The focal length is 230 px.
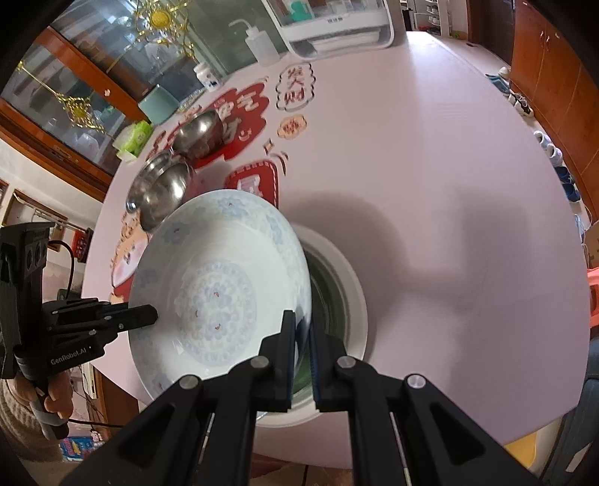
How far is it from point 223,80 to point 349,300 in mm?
731

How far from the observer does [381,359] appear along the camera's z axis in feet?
0.627

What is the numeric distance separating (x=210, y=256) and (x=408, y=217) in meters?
0.198

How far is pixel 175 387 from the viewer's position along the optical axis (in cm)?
5.9

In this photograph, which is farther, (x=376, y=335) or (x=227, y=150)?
(x=227, y=150)

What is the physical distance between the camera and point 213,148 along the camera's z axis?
372 millimetres

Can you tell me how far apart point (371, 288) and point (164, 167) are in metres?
0.471

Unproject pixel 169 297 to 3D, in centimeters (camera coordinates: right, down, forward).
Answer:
(-11.8, 3.6, 18.1)

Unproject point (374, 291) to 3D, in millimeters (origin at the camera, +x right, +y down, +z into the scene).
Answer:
(72, 34, 214)

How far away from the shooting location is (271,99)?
381 millimetres

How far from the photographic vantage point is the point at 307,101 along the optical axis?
1.118 ft

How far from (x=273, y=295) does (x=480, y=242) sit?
0.705ft

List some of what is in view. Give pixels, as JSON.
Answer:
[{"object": "clear storage box", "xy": [337, 22]}]

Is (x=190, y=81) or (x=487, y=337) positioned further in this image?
(x=190, y=81)

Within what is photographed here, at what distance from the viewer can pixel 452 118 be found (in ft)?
0.769

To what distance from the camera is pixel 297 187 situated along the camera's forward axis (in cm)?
28.5

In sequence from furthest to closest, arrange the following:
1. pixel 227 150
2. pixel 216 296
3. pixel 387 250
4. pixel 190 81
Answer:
pixel 190 81 > pixel 227 150 > pixel 387 250 > pixel 216 296

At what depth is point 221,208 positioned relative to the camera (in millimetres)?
166
